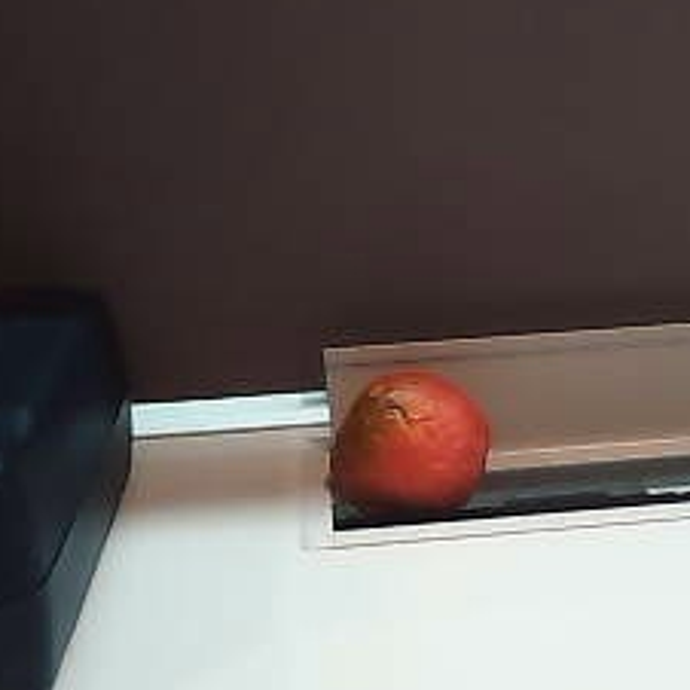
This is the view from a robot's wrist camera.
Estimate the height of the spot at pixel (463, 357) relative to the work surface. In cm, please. 4.7 centimetres
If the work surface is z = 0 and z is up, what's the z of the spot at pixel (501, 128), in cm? 14.9 centimetres
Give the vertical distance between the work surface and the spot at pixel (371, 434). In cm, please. 3.5 centimetres
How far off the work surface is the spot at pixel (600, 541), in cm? 0.0 centimetres
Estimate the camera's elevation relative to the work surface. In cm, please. 24.5 centimetres
